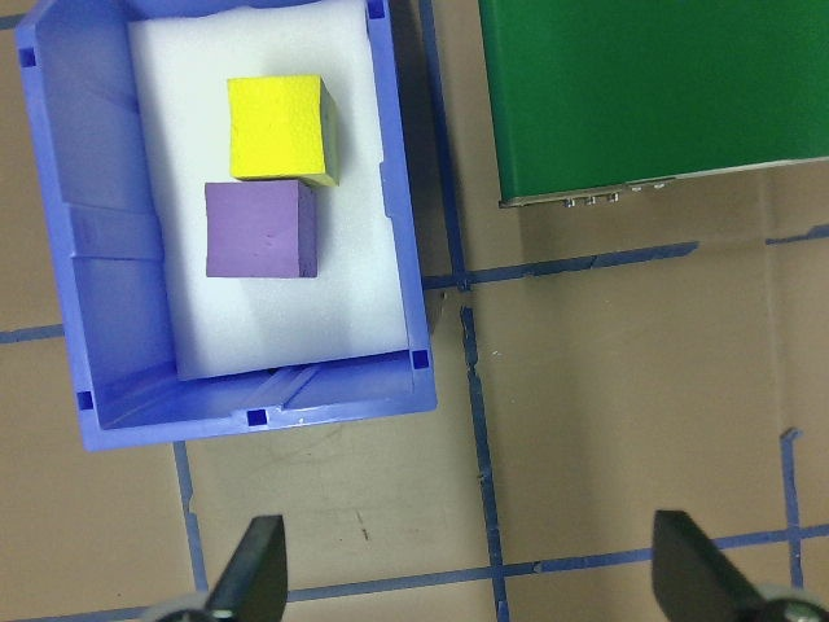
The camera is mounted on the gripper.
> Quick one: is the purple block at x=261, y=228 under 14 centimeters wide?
yes
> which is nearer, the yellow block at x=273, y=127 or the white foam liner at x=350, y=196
the yellow block
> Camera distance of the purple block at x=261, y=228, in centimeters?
~37.2 centimeters
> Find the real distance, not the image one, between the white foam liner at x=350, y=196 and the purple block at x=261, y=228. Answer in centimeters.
~8.5 centimeters
